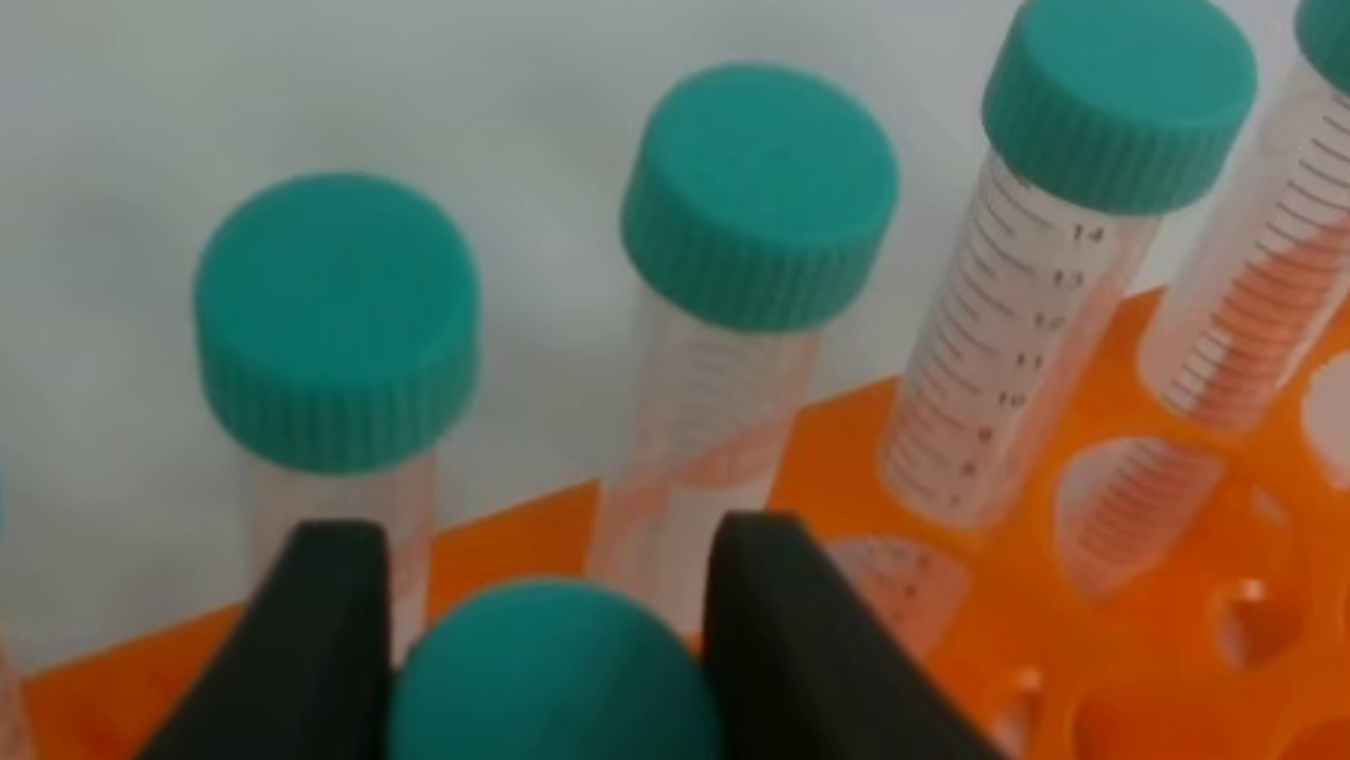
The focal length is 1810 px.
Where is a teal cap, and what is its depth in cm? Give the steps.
Position in the image: (336, 288)
Opposite edges: (336, 175), (336, 471)
Apparent span = 471 − 175 = 296 px
Real span ≈ 2.2 cm
Distance = focal length × real span / apparent span = 1810 × 2.2 / 296 = 13.5 cm
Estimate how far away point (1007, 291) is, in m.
0.168
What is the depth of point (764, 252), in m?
0.135
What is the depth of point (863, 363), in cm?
28.2
